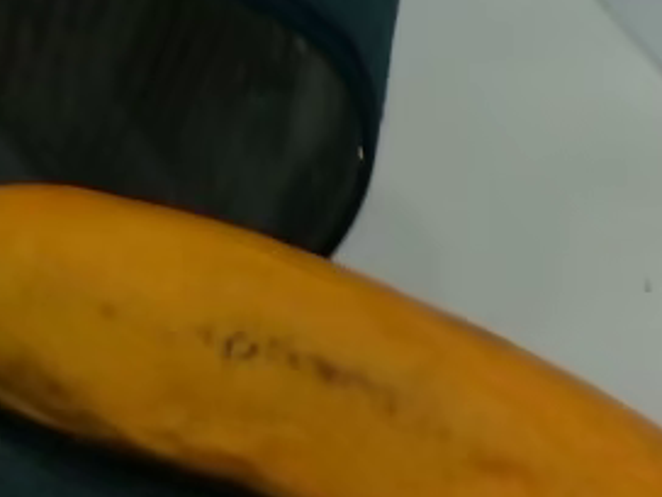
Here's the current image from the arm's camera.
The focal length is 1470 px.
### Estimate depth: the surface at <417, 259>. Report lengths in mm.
About 433 mm

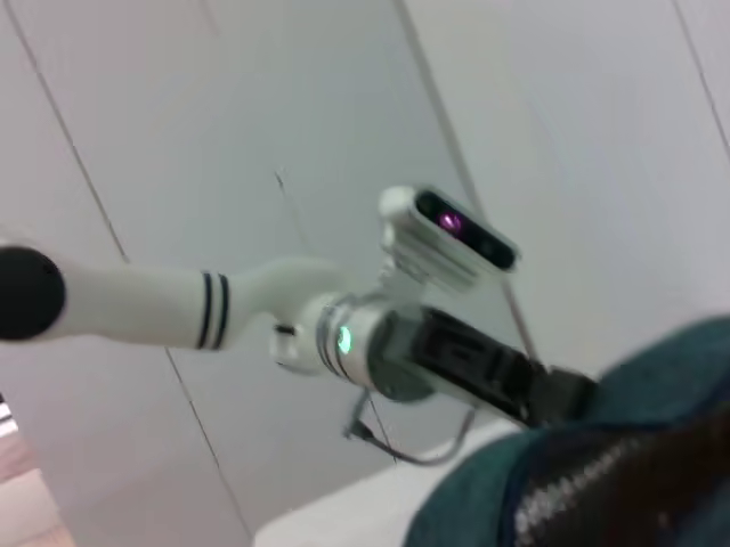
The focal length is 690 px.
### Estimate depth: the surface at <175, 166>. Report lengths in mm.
About 1374 mm

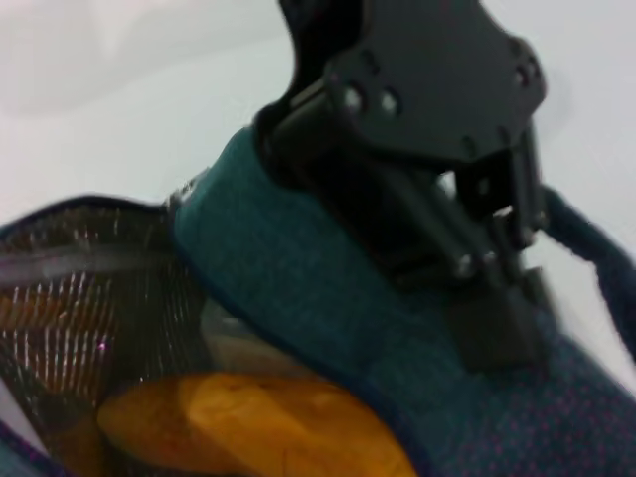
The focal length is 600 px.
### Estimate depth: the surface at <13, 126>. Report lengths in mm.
About 441 mm

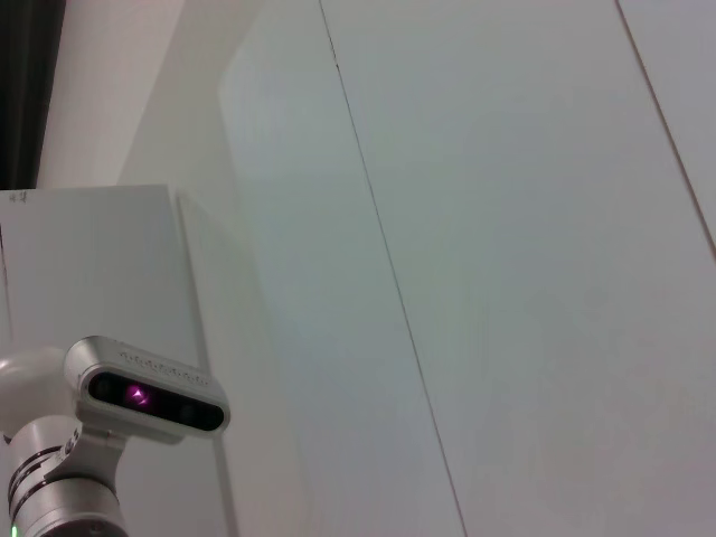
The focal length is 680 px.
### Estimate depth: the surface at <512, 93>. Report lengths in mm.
About 612 mm

